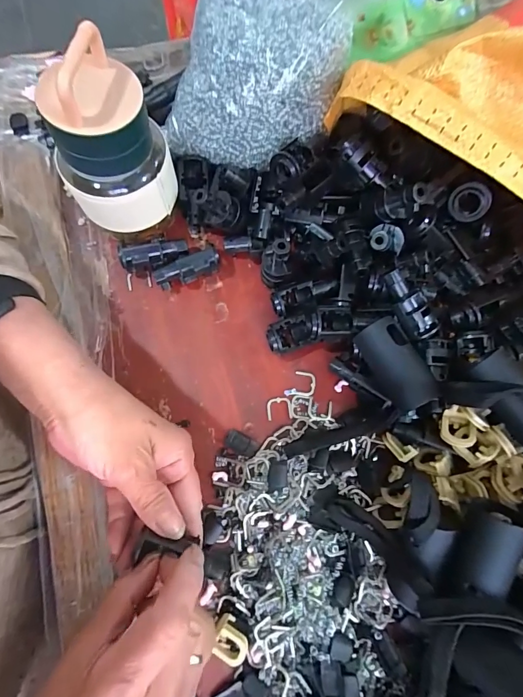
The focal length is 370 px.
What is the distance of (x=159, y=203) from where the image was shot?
27.9 cm

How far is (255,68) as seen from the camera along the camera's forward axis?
0.812ft

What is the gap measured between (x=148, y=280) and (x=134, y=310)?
2.8cm

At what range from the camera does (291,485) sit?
10.59 inches

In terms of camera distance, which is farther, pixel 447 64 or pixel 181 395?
pixel 181 395

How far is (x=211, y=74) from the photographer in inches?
10.16

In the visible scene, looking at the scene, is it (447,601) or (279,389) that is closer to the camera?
(447,601)

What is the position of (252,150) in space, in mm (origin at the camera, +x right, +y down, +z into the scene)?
(-7, -154, 287)

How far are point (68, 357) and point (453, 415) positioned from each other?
0.250 m

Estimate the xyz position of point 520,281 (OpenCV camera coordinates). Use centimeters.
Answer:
(20.0, -5.2, 28.5)

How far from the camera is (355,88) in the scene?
0.759 ft

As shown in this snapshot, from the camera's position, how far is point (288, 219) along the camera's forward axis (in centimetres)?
30.3

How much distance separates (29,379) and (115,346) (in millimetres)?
89

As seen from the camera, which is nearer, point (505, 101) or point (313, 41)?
point (505, 101)

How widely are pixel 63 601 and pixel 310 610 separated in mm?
160

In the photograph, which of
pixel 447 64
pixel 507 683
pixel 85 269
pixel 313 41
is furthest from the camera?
pixel 85 269

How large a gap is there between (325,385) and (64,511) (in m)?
0.206

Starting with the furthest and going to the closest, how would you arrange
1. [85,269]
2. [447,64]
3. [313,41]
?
[85,269] → [313,41] → [447,64]

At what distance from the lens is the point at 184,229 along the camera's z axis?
0.320 metres

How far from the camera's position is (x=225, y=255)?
1.035ft

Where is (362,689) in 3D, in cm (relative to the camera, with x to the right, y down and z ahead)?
(6.4, 21.6, 23.4)

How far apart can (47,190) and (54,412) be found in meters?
0.213

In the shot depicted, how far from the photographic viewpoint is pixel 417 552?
0.228m
